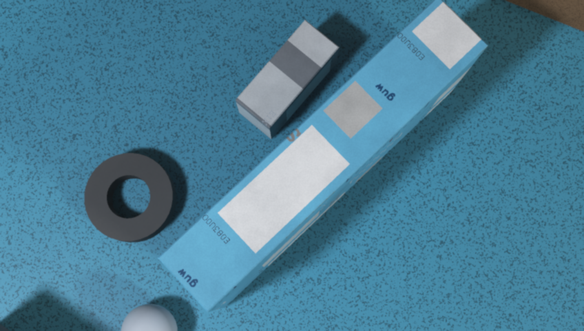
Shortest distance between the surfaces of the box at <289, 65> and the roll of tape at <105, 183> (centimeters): 7.1 centimetres
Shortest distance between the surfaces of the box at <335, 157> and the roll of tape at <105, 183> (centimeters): 3.0 centimetres
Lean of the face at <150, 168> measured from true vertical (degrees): 90 degrees
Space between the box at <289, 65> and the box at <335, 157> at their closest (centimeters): 2.4 centimetres
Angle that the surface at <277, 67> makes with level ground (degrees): 0 degrees
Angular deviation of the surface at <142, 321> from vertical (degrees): 65 degrees
